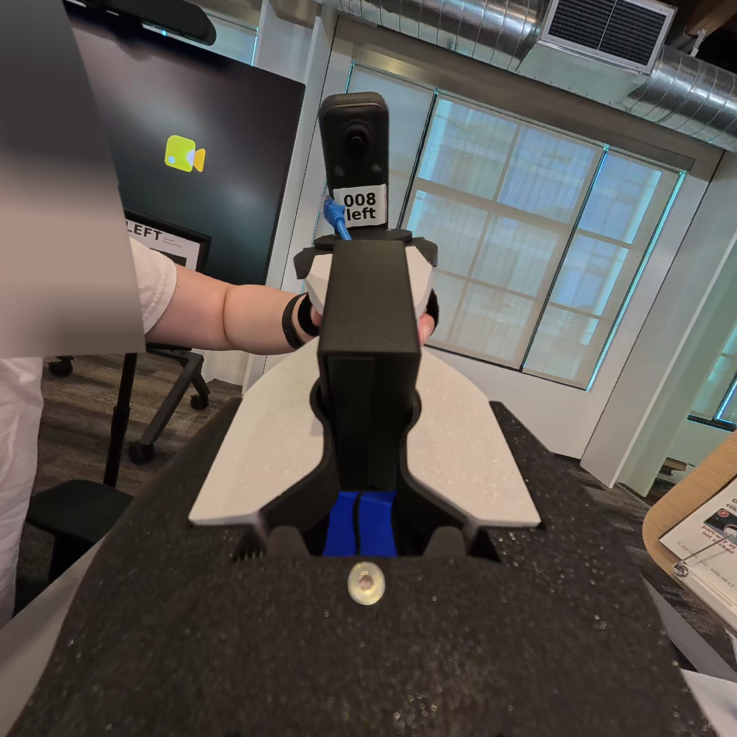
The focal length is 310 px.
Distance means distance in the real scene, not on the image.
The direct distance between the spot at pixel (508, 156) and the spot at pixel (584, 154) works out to 0.7m.
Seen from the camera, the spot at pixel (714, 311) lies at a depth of 2.6m.
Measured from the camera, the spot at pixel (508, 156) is 2.7m away.
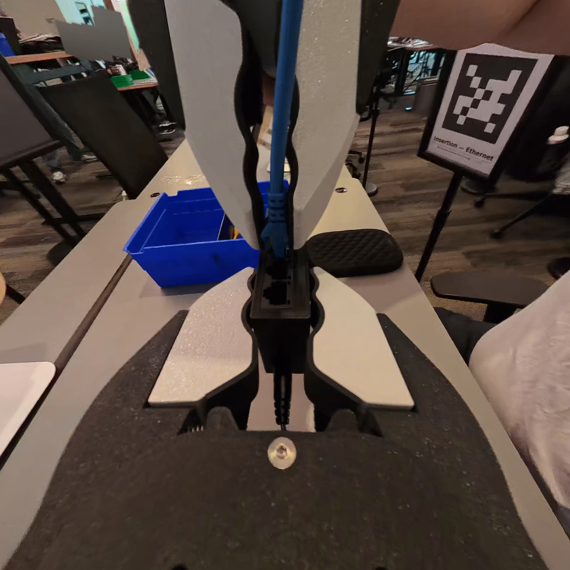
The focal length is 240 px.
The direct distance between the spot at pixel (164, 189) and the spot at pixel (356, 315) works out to 1.0m.
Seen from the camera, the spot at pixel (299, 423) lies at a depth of 0.3m.
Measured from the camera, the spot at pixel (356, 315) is 0.1m away.
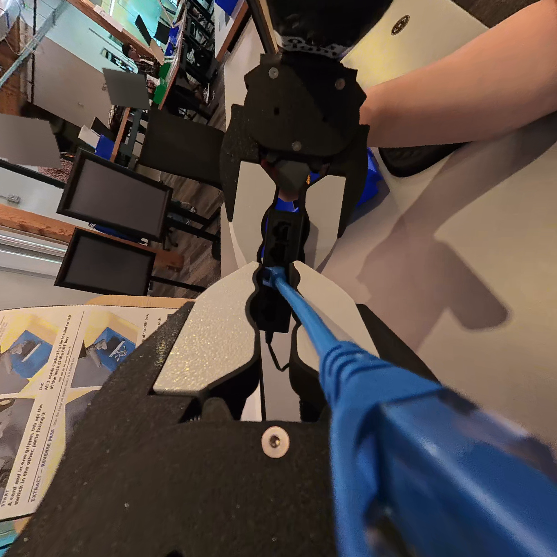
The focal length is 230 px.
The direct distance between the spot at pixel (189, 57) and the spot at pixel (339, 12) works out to 6.9m.
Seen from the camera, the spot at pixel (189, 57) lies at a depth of 4.9m.
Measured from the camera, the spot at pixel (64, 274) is 0.9m away.
